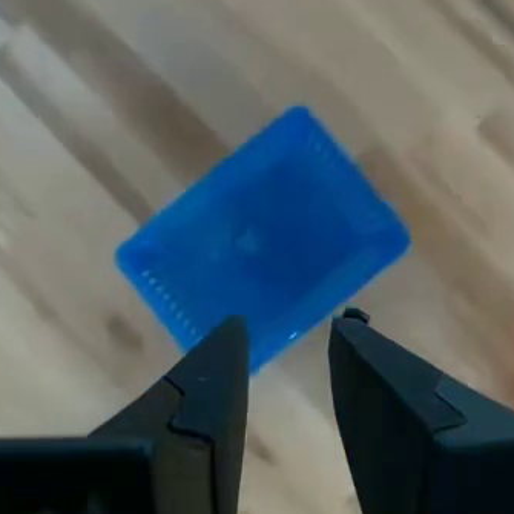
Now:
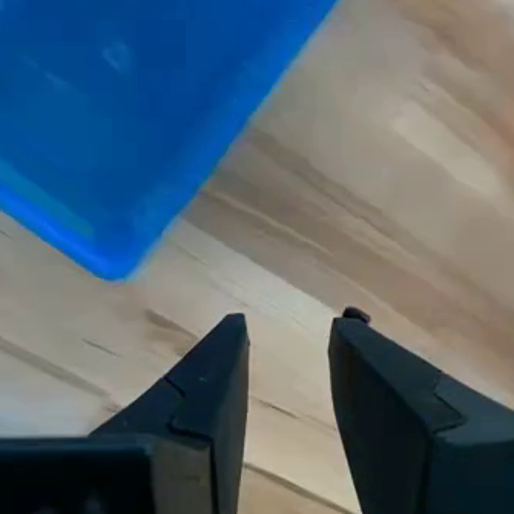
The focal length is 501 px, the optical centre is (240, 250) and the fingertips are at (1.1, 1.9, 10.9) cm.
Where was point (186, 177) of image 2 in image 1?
[284, 328]
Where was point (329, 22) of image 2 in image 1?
[391, 269]
